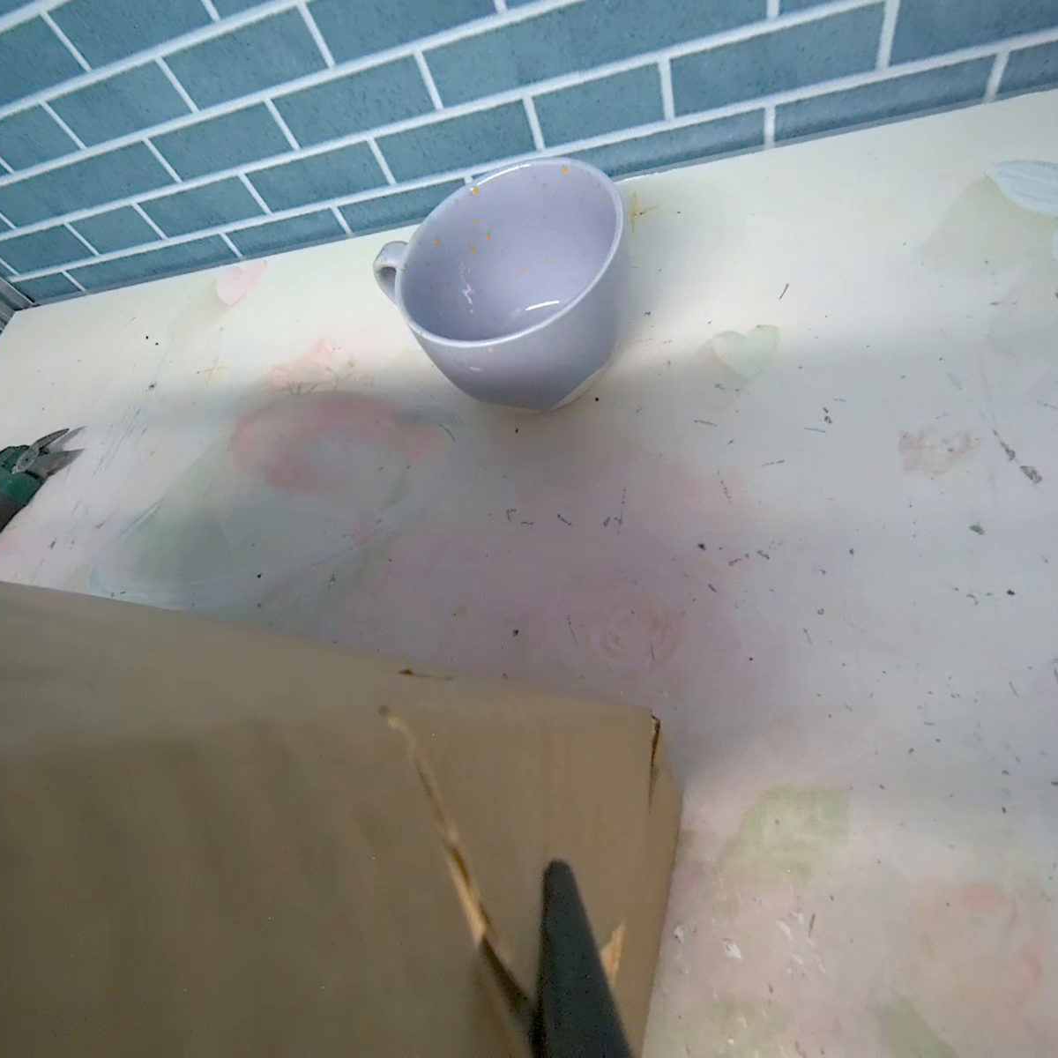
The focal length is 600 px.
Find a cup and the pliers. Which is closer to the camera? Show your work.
Cup: at (506, 277), depth ≈ 35.6 cm
Pliers: at (24, 465), depth ≈ 48.2 cm
Depths: 35.6 < 48.2
Closer: cup
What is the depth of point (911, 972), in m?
0.20
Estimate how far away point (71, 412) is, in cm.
52.1
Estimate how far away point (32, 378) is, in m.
0.57
